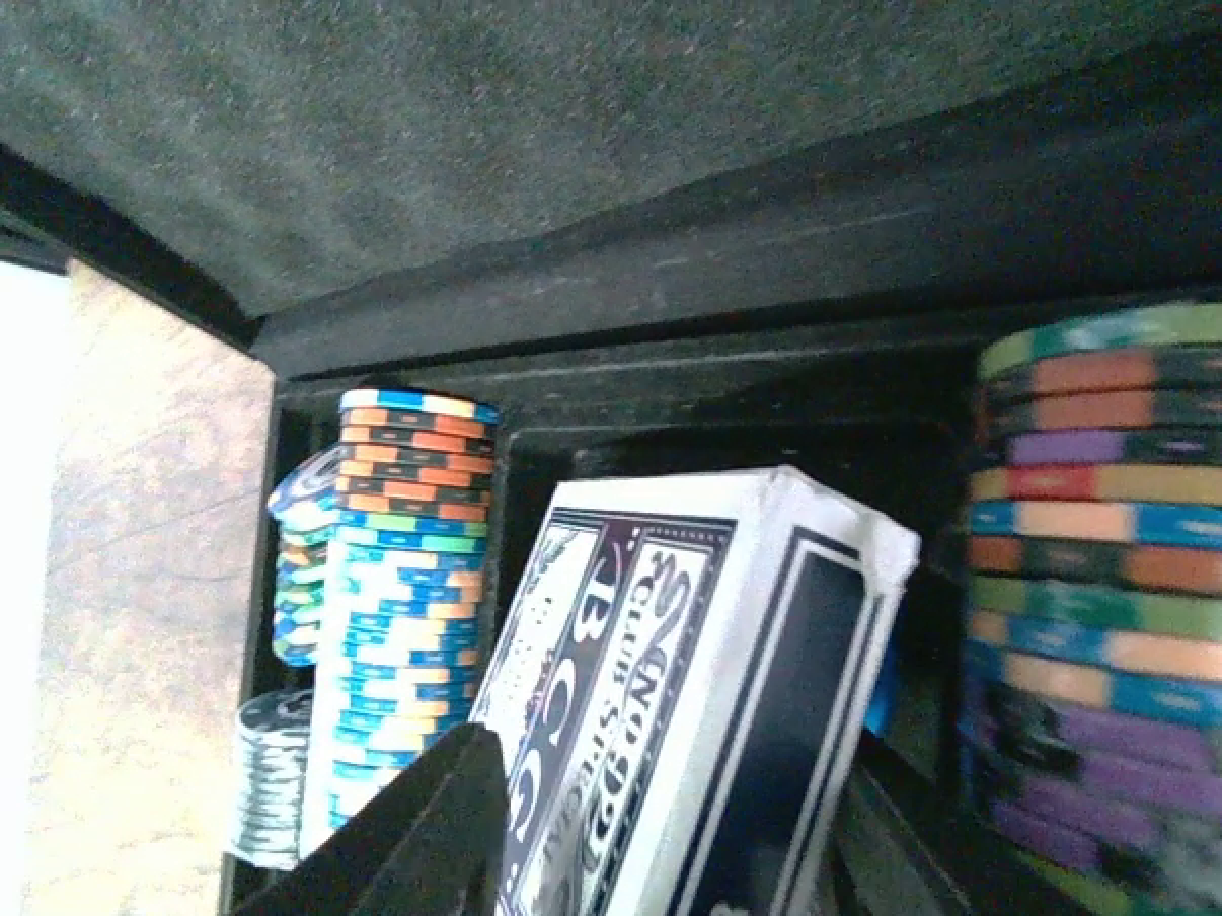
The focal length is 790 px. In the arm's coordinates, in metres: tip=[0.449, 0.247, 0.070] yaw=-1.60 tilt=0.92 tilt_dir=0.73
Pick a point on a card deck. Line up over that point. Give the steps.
Card deck: at (690, 690)
Spot straight below the gripper: (657, 771)
Error right in the image ≈ 0.014 m
Error up in the image ≈ 0.010 m
Image right, in the arm's axes = (cos(yaw), sin(yaw)) = (cos(-1.60), sin(-1.60)) = (-0.029, -1.000)
Image up, in the arm's axes = (-sin(yaw), cos(yaw)) = (1.000, -0.029)
Move = error right × image right + error up × image up = 0.014 × (-0.029, -1.000) + 0.010 × (1.000, -0.029) = (0.010, -0.014) m
Target = tip + move = (0.449, 0.247) + (0.010, -0.014) = (0.459, 0.233) m
Length of the move = √(0.010² + (-0.014)²) = 0.017 m
Lined up to begin with (within 0.02 m)? 0.017 < 0.02, so yes
